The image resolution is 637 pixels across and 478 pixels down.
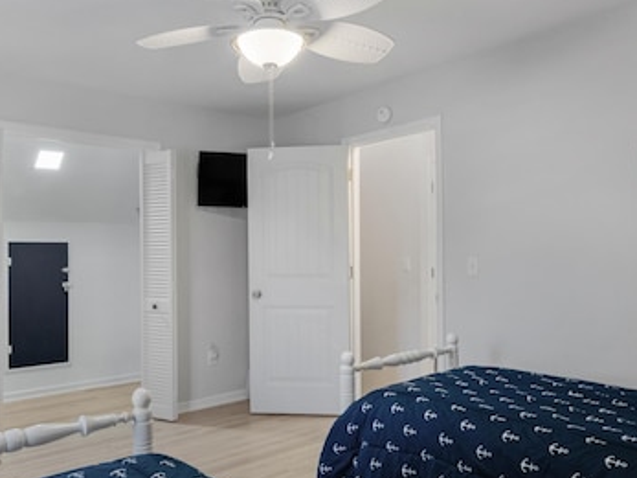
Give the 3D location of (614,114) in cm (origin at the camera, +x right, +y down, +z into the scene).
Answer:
(154, -64, 305)

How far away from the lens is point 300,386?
435 cm

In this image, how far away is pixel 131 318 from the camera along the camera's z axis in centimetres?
554

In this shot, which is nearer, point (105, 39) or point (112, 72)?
point (105, 39)

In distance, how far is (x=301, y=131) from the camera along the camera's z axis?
4.81 meters

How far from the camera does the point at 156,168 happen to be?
4262 mm

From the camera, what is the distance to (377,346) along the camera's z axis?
515cm

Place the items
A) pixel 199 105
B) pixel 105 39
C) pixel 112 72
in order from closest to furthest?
pixel 105 39
pixel 112 72
pixel 199 105

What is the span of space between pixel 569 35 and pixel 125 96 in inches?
120

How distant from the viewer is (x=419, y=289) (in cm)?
484

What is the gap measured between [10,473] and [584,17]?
13.6 ft

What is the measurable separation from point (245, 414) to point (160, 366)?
0.78 m

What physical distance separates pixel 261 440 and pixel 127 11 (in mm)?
2774

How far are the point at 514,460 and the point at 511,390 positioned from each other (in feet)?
1.97

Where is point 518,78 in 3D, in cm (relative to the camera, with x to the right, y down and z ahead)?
(118, -95, 342)

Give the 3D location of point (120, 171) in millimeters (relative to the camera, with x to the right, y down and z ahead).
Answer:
(-1861, -621, 5018)

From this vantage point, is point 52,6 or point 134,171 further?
point 134,171

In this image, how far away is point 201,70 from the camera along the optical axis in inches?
146

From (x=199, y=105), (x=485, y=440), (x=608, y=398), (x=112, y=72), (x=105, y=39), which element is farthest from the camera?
(x=199, y=105)

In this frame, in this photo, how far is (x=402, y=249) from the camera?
16.4 feet

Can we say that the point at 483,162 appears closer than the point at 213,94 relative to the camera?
Yes

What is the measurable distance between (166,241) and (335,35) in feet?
7.99

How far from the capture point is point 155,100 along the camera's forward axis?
4.33 metres
